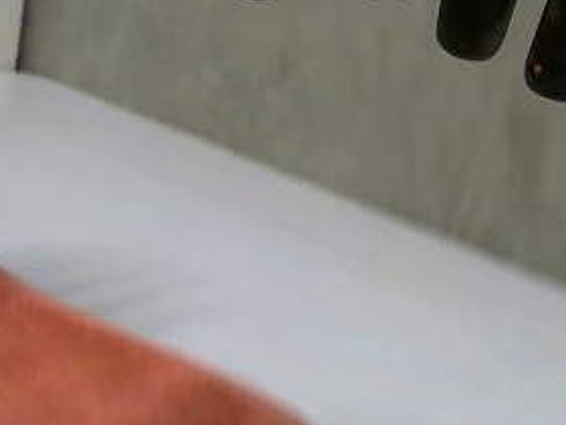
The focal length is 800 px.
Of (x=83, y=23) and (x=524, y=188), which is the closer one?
(x=524, y=188)

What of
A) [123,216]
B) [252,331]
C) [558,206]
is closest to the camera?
[252,331]

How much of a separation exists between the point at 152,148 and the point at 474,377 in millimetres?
423

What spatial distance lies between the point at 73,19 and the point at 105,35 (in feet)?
0.177

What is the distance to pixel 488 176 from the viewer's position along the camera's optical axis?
0.694 m

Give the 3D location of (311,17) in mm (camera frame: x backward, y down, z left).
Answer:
(-760, -181, -25)

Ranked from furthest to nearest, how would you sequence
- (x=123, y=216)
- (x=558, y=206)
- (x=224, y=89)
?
1. (x=224, y=89)
2. (x=558, y=206)
3. (x=123, y=216)

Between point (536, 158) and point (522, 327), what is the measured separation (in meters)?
0.180

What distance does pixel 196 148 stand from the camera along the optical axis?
2.623ft

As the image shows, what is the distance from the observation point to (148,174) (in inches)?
26.34

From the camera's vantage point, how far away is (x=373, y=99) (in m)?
0.739

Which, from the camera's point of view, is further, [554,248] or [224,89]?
[224,89]

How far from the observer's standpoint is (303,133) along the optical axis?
780mm

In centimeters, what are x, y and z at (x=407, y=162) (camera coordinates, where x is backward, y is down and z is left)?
(-72.9, -4.4, -11.1)

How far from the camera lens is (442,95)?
70.6 cm

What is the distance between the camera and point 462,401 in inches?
16.27

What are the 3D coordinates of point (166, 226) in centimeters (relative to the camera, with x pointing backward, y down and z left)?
(-55.5, 1.0, 8.2)

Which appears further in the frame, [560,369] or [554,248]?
[554,248]

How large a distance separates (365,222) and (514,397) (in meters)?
0.289

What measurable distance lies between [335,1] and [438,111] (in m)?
0.142

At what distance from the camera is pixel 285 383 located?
14.96 inches

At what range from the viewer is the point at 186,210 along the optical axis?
0.602 m

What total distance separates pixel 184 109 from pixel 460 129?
0.300m
